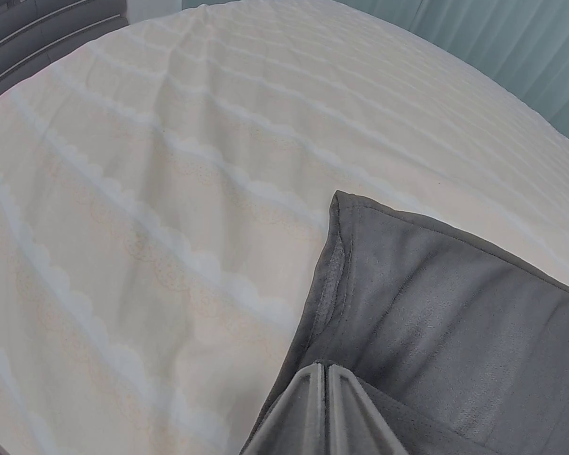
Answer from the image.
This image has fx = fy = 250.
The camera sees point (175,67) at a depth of 0.304 m.
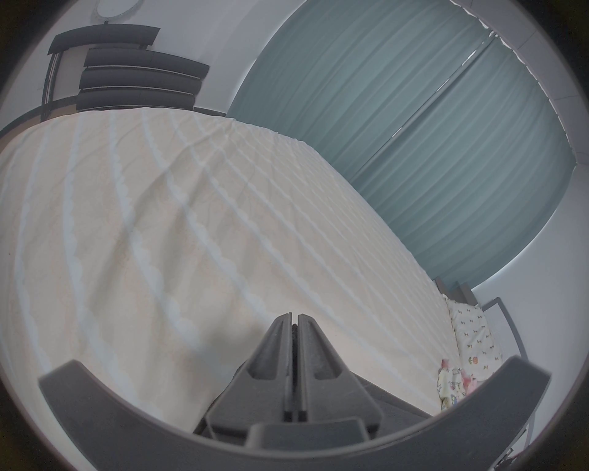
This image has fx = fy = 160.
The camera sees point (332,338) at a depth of 0.200 m.
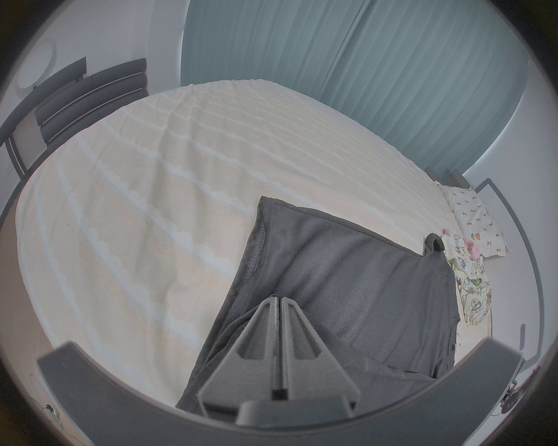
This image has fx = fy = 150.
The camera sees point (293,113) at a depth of 0.497 m.
